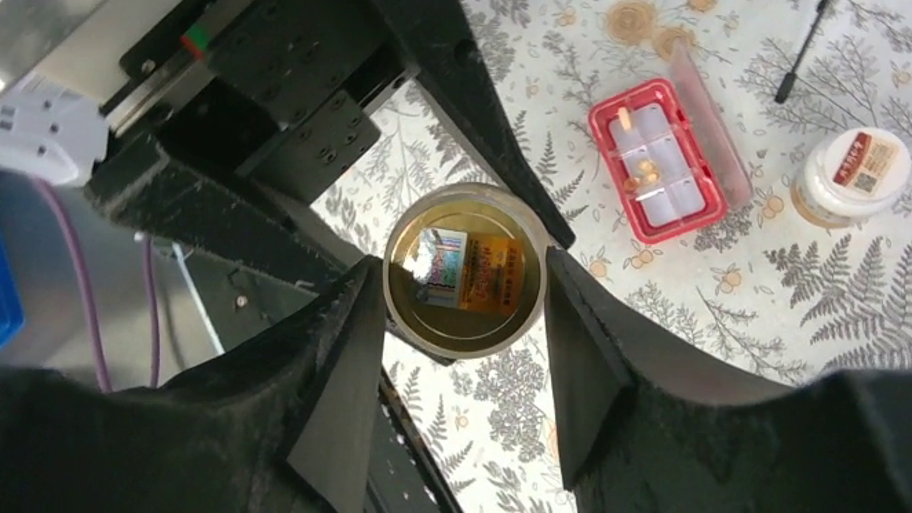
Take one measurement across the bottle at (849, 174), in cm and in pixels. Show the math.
True size: about 4.8 cm
Endpoints: (831, 137), (870, 216)
Apparent size = sqrt((870 - 831)^2 + (216 - 137)^2) = 88 px
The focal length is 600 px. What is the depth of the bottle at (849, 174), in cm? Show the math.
Distance from the camera = focal length * true size / apparent size = 600 * 4.8 / 88 = 32.7 cm
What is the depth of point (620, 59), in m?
0.475
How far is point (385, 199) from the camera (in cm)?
53.4
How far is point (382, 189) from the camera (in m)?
0.536
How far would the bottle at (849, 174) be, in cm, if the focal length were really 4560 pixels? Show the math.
Distance from the camera = focal length * true size / apparent size = 4560 * 4.8 / 88 = 248.7 cm
